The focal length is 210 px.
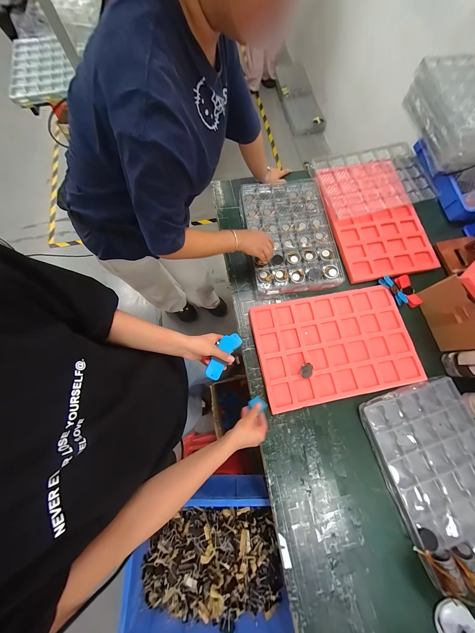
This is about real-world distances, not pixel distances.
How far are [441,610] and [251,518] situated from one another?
0.489 m

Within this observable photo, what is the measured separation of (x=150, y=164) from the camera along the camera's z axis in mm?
365

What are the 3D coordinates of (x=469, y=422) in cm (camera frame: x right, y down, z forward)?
(68.4, 31.1, 61.2)

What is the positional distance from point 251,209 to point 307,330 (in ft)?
1.612

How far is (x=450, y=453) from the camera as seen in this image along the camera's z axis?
1.902ft

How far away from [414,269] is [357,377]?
0.451m

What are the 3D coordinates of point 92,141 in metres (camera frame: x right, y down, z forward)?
(-0.318, -0.384, 0.455)

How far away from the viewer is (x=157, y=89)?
325mm

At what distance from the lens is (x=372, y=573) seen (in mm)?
528

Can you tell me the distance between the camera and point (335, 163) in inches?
33.50

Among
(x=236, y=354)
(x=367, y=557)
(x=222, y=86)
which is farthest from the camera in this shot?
(x=236, y=354)

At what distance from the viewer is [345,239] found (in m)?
0.767

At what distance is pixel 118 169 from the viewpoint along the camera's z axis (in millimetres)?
467

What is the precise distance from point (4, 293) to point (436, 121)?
1.349m

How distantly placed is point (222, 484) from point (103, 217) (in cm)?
96.1

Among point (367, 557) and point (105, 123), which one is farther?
point (367, 557)

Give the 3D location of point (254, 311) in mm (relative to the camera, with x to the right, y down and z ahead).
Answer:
(56, -18, 684)

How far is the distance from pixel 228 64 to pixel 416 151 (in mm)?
947

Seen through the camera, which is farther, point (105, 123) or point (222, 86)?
point (222, 86)

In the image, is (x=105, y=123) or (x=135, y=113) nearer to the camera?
(x=135, y=113)

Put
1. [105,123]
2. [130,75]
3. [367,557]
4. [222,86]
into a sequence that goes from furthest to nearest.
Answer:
[367,557] → [222,86] → [105,123] → [130,75]

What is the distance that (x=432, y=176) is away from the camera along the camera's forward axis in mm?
816

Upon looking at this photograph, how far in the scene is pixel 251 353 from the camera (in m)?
0.674
